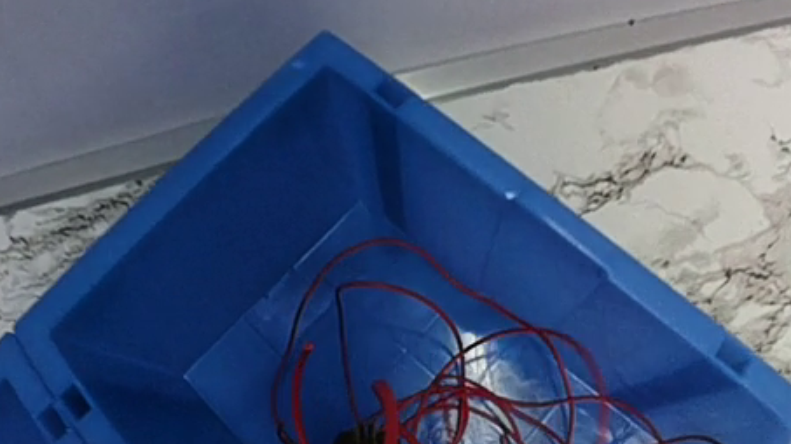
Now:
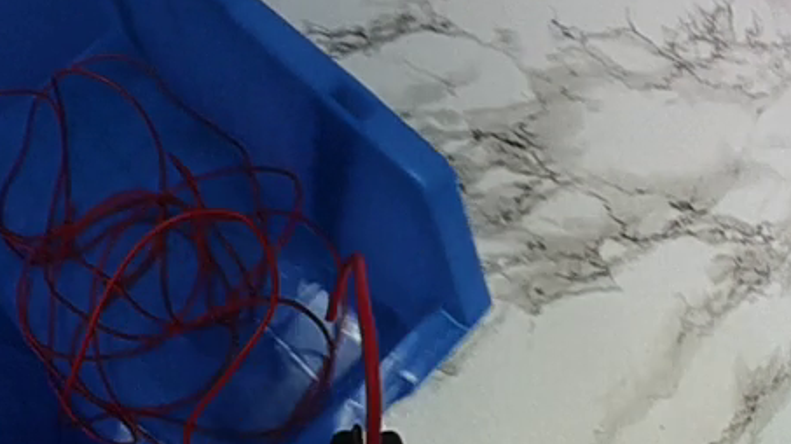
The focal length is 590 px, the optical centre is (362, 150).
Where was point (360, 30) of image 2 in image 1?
[609, 176]
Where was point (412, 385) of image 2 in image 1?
out of view
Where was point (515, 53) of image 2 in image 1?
[747, 179]
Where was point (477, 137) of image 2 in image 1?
[728, 275]
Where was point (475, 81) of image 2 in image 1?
[719, 216]
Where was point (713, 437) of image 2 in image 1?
out of view
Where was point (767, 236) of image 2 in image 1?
out of view
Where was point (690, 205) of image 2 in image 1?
out of view
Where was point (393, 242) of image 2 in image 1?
[723, 435]
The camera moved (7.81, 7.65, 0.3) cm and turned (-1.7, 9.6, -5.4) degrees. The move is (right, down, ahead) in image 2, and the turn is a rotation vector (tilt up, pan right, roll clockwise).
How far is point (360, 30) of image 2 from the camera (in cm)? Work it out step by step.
Match in image 1: (609, 176)
Lens distortion: too large to triangulate
Depth by eye ~ 30.3 cm
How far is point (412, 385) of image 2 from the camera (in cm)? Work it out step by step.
Match in image 1: out of view, so can't triangulate
Depth by eye ~ 17.6 cm
